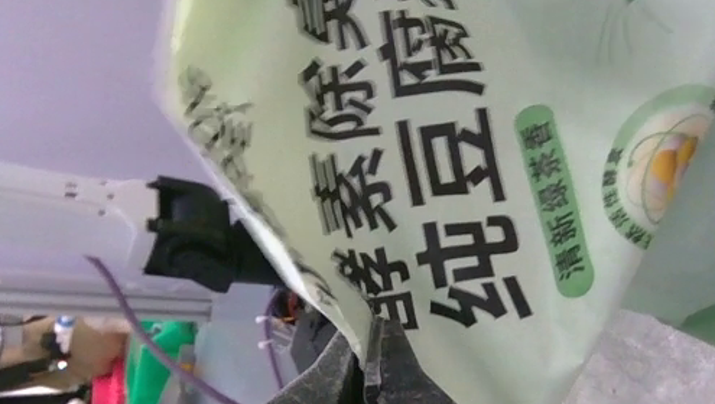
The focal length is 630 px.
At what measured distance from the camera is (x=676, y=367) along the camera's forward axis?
24.4 cm

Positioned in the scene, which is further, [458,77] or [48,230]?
[48,230]

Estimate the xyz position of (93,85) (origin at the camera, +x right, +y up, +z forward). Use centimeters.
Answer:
(-31.6, 13.8, 78.6)

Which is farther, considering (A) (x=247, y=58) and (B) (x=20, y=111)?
(B) (x=20, y=111)

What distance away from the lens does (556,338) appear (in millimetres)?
150

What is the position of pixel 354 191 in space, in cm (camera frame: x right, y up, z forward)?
(0.0, 0.3, 16.6)

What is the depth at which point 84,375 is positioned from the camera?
4.766 feet

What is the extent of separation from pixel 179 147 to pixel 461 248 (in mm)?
748

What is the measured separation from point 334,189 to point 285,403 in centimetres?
8.2

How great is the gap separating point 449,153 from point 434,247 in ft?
0.083

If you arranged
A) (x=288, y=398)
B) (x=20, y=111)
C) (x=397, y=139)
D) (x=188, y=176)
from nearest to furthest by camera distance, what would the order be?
(x=288, y=398) < (x=397, y=139) < (x=20, y=111) < (x=188, y=176)

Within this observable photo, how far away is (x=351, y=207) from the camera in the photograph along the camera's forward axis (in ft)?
0.542

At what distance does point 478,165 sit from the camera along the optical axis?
16.2 cm

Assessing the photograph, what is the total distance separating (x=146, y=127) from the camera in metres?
0.829

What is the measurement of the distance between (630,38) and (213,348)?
83.5 centimetres

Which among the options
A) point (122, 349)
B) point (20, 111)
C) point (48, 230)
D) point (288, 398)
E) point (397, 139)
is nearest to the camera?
point (288, 398)

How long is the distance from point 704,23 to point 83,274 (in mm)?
875

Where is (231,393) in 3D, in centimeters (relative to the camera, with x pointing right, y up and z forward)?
(-16.0, -24.5, 79.6)

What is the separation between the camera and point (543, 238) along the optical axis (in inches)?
6.10

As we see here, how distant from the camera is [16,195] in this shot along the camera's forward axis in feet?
1.619

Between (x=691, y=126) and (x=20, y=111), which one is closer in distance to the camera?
(x=691, y=126)

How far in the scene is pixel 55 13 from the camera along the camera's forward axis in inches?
29.12

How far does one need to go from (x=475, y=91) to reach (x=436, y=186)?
1.12 inches
